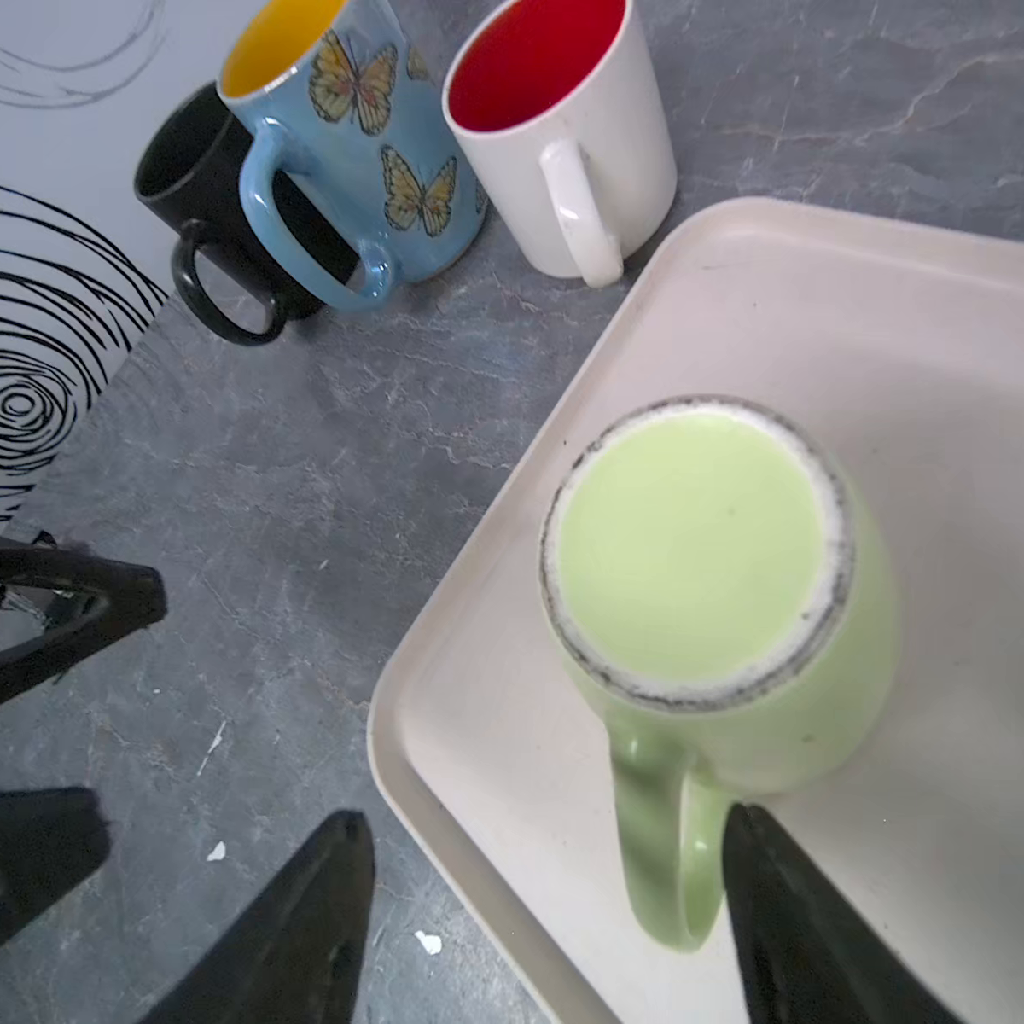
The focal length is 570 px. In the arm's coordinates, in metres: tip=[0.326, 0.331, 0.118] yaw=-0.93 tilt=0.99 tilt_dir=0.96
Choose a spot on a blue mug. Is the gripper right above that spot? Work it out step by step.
Blue mug: at (326, 83)
Going straight down, the gripper lands at: (604, 831)
Error right in the image: about -0.100 m
Error up in the image: about 0.258 m
Image right, in the arm's axes = (cos(yaw), sin(yaw)) = (cos(-0.93), sin(-0.93)) = (0.598, -0.802)
Image up, in the arm's axes = (-sin(yaw), cos(yaw)) = (0.802, 0.598)
Move = error right * image right + error up * image up = -0.100 * (0.598, -0.802) + 0.258 * (0.802, 0.598) = (0.147, 0.234) m
Goal = tip + move = (0.326, 0.331) + (0.147, 0.234) = (0.473, 0.565) m
Length of the move = sqrt(0.147^2 + 0.234^2) = 0.276 m
Lined up (within 0.02 m)? 0.276 >= 0.02, so no
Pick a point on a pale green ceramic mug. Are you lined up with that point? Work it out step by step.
Pale green ceramic mug: at (718, 591)
Going straight down, the gripper lands at: (604, 831)
Error right in the image: about 0.032 m
Error up in the image: about 0.036 m
Image right, in the arm's axes = (cos(yaw), sin(yaw)) = (cos(-0.93), sin(-0.93)) = (0.598, -0.802)
Image up, in the arm's axes = (-sin(yaw), cos(yaw)) = (0.802, 0.598)
Move = error right * image right + error up * image up = 0.032 * (0.598, -0.802) + 0.036 * (0.802, 0.598) = (0.048, -0.004) m
Goal = tip + move = (0.326, 0.331) + (0.048, -0.004) = (0.374, 0.327) m
Length of the move = sqrt(0.048^2 + (-0.004)^2) = 0.048 m
Lined up (within 0.02 m)? 0.048 >= 0.02, so no
